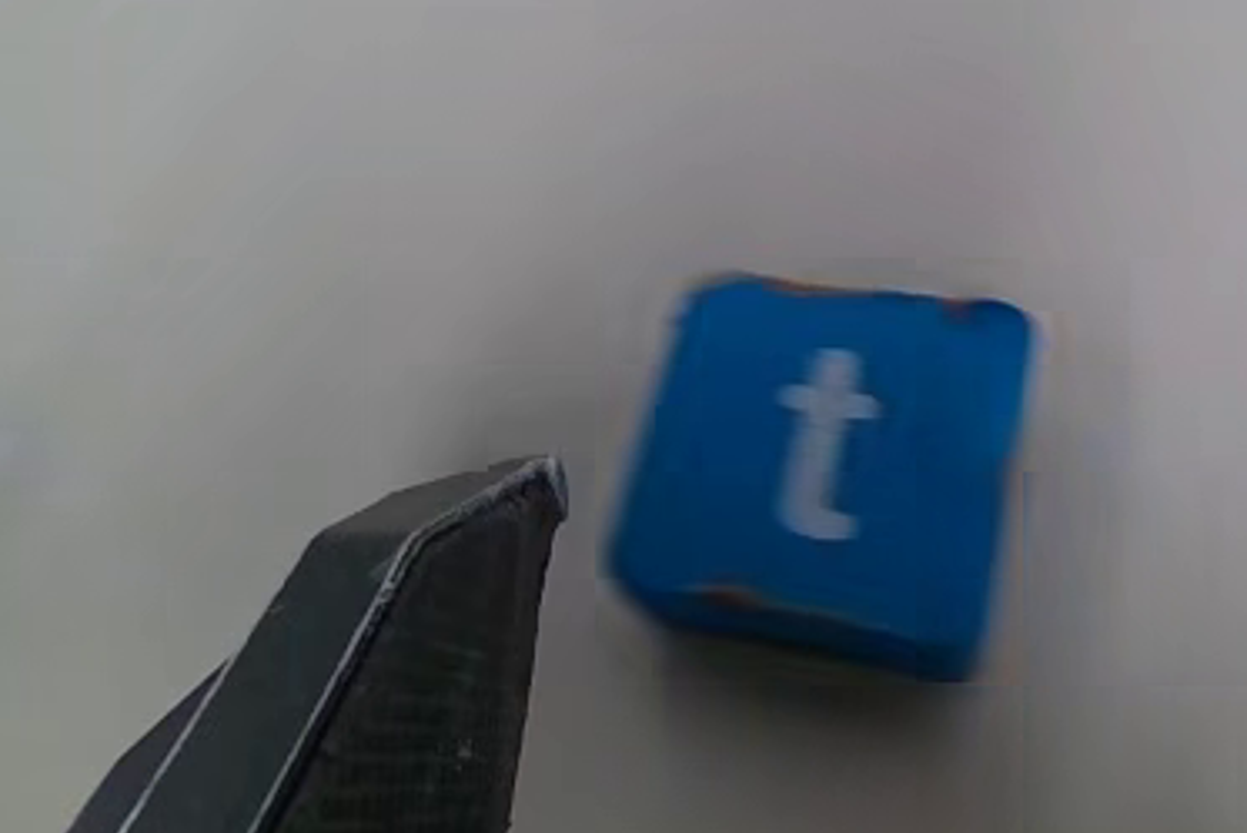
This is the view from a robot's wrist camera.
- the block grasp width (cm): 2.8
